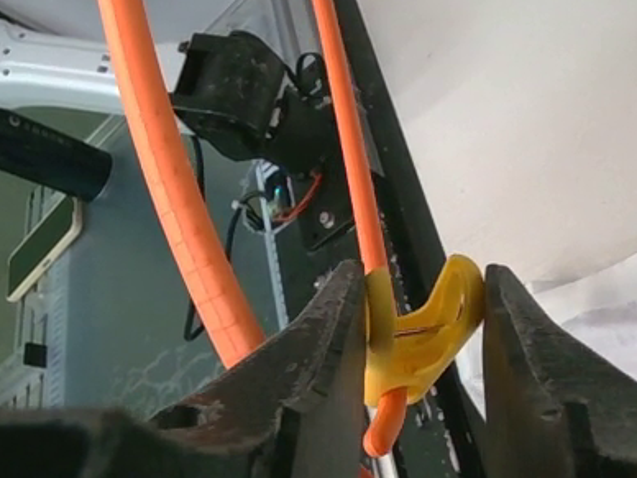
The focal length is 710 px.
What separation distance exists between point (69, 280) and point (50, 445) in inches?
36.77

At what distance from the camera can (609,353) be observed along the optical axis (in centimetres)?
35.9

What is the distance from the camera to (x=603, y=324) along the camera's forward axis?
366mm

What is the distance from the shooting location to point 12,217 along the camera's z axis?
3.769 ft

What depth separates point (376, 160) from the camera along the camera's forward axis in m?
0.604

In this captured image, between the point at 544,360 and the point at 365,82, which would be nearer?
the point at 544,360

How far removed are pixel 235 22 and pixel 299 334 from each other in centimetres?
80.4

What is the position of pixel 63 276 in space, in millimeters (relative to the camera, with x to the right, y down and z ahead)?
(-310, 45, 943)

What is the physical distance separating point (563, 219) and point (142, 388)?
0.461 m

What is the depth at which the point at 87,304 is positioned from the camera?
871 millimetres

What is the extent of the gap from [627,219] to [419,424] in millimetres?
194

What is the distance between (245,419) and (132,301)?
751mm

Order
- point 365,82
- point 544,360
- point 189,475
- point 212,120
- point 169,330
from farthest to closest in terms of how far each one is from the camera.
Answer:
point 169,330, point 365,82, point 212,120, point 544,360, point 189,475

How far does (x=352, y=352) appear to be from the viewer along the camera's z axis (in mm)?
98

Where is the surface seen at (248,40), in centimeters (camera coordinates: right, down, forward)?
(-5.2, -15.4, 55.7)

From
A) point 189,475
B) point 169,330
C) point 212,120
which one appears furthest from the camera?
point 169,330

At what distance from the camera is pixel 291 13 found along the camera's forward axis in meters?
0.773

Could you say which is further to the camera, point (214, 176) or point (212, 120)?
point (214, 176)

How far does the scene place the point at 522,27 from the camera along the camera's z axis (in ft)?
1.725

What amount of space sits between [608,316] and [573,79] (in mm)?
190

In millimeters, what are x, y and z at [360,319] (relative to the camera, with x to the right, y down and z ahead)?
(7, 14, 122)

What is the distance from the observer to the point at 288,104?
593mm

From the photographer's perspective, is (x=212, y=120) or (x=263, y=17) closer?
(x=212, y=120)
